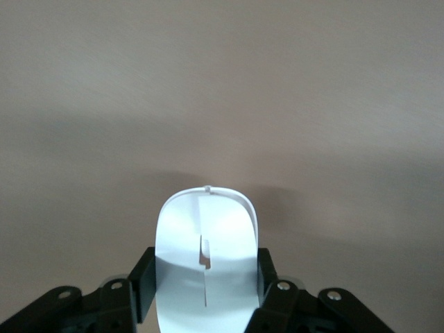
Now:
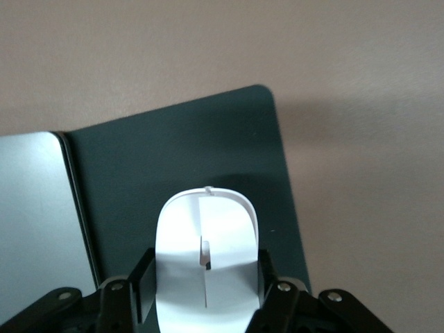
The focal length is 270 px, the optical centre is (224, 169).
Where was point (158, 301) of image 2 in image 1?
moved
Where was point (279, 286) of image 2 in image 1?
on the gripper
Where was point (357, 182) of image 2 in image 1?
[36, 86]
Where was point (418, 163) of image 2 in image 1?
[90, 80]
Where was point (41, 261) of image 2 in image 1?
out of view
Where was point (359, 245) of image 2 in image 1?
[35, 150]
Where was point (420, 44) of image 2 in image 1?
out of view
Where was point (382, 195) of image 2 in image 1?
[57, 105]
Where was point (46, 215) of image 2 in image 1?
out of view
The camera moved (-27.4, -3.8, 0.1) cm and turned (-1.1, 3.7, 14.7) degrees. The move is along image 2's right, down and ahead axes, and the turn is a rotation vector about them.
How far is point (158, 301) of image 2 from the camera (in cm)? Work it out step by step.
Match in image 1: it moved, so can't triangulate
Depth ≈ 14.2 cm
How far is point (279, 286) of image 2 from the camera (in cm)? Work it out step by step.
Match in image 1: it moves with the camera, so can't triangulate
Depth ≈ 11.6 cm
